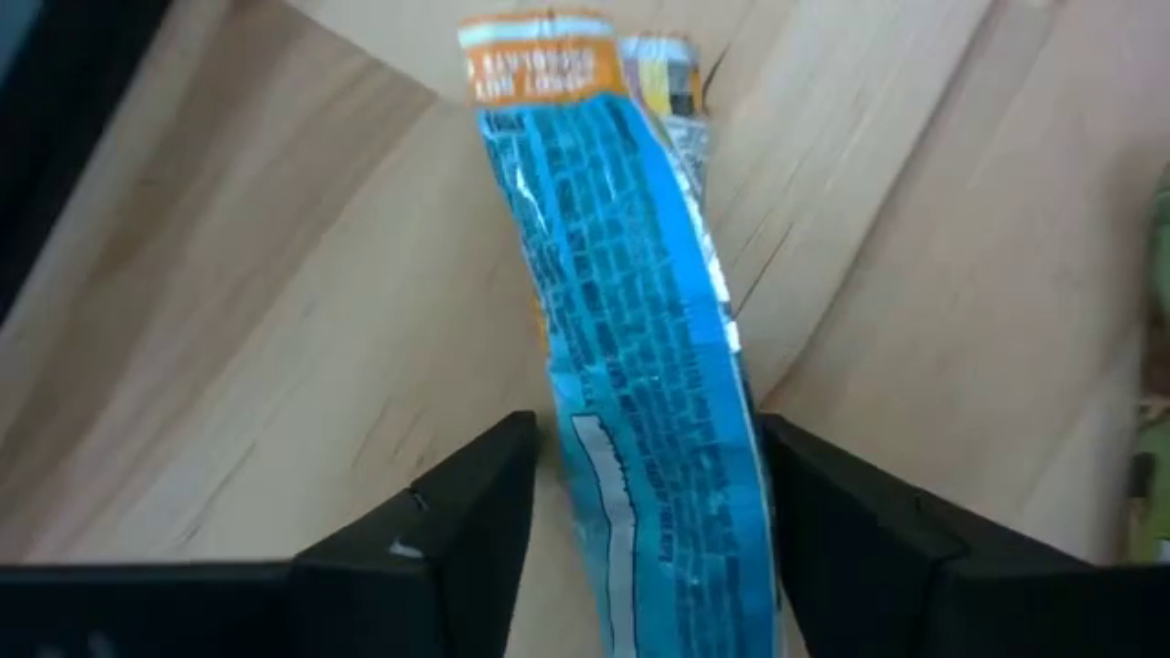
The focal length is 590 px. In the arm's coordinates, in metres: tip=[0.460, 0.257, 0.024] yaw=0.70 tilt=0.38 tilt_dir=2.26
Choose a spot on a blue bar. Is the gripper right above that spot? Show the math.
Blue bar: pixel (631, 364)
Spot straight below the gripper: (644, 437)
Gap right in the picture ≈ -0.004 m
Gap up in the picture ≈ 0.014 m
Picture right, in the arm's axes = (cos(yaw), sin(yaw)) = (cos(0.70), sin(0.70)) = (0.765, 0.644)
Picture up, in the arm's axes = (-sin(yaw), cos(yaw)) = (-0.644, 0.765)
Move = gap right × picture right + gap up × picture up = -0.004 × (0.765, 0.644) + 0.014 × (-0.644, 0.765) = (-0.012, 0.008) m
Goal = tip + move = (0.460, 0.257) + (-0.012, 0.008) = (0.448, 0.265) m
Length of the move = √((-0.012)² + 0.008²) = 0.014 m
Lined up (within 0.02 m)? 0.014 < 0.02, so yes
